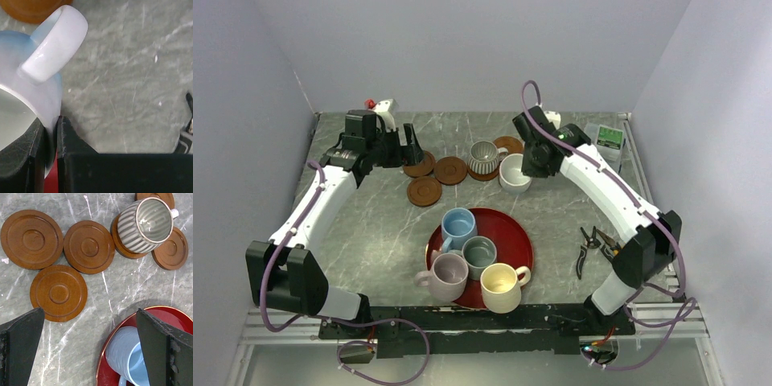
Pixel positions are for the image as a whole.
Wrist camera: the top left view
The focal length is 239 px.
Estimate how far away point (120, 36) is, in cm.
32.5
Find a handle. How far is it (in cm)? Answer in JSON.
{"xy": [53, 42], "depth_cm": 11.7}
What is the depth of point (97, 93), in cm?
34.8
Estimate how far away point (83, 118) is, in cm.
36.0
